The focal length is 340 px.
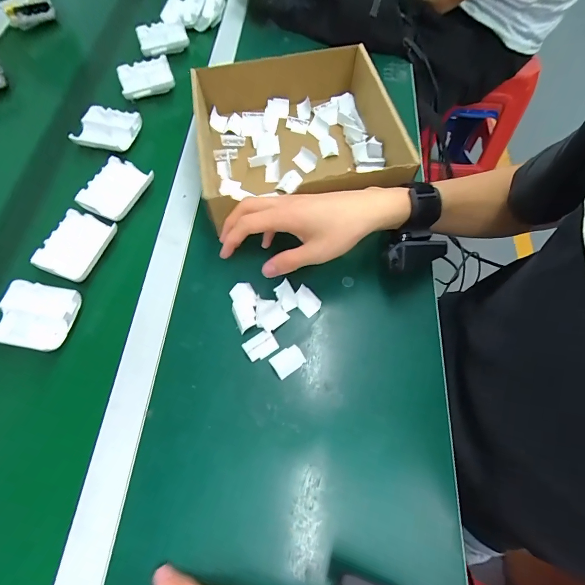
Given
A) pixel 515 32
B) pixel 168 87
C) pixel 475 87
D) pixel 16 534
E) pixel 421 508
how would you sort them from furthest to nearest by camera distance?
pixel 475 87, pixel 515 32, pixel 168 87, pixel 16 534, pixel 421 508

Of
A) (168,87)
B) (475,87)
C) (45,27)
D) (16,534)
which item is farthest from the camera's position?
(475,87)

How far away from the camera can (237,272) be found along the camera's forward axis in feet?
1.308

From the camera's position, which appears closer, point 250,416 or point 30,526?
point 250,416

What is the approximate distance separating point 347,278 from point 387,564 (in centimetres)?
27.1

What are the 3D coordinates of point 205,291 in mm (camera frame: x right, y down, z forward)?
(-100, -1, 388)

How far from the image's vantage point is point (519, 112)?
102.5 centimetres

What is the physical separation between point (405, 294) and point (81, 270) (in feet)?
1.236

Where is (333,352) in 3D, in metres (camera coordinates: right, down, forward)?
(0.043, 0.063, 0.357)

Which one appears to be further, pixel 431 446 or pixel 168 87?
pixel 168 87

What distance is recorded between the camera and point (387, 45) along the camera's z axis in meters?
0.558

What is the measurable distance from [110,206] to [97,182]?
0.041 m

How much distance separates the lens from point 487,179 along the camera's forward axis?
36.3cm

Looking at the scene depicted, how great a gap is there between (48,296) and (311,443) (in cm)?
32.2

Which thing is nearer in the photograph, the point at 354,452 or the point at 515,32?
the point at 354,452

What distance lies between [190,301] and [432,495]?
1.014 feet

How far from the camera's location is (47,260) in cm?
39.1

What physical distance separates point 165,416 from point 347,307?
22.0 centimetres

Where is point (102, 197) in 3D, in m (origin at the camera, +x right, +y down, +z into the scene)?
(-0.242, -0.121, 0.430)

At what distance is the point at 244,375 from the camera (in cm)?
35.0

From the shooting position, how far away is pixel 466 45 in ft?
2.396

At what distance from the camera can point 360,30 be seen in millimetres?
545

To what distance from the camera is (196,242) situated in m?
0.399
